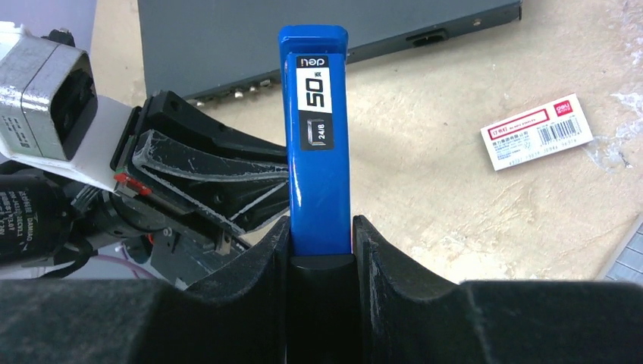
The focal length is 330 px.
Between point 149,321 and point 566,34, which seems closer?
point 149,321

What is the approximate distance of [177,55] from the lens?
40.7 cm

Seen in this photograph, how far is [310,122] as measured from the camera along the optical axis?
125 mm

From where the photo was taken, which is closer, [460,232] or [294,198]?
[294,198]

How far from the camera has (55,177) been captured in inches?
8.51

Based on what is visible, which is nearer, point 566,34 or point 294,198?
point 294,198

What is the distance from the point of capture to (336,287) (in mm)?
113

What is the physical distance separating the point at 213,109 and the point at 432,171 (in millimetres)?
301

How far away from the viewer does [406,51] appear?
12.24 inches

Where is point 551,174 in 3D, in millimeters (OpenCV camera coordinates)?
(180, -10, 262)

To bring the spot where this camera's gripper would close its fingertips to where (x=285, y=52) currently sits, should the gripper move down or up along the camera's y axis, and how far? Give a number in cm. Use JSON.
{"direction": "up", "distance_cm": 6.9}

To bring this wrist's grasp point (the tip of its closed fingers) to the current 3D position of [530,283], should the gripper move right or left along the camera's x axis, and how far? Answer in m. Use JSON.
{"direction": "right", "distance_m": 0.023}

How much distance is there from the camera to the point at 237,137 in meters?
0.219

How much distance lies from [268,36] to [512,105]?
0.784 ft

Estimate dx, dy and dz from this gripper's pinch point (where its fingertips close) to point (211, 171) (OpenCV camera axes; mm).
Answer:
(-68, -25, 46)

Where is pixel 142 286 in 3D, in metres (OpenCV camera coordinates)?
(-0.019, 0.010, 0.034)

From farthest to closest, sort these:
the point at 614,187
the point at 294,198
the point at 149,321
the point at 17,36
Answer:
the point at 614,187
the point at 17,36
the point at 294,198
the point at 149,321

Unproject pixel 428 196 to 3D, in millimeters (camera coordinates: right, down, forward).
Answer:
(96, 9, 313)

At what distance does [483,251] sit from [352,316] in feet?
0.729

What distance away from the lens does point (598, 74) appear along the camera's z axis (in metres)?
0.242

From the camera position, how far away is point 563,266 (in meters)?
0.263

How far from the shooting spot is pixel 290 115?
0.414ft

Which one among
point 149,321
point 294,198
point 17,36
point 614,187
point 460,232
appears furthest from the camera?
point 460,232

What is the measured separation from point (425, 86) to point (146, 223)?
0.258m

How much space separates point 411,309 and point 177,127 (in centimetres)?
19.2

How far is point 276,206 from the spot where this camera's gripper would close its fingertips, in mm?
95

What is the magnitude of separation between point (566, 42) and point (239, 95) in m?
0.321
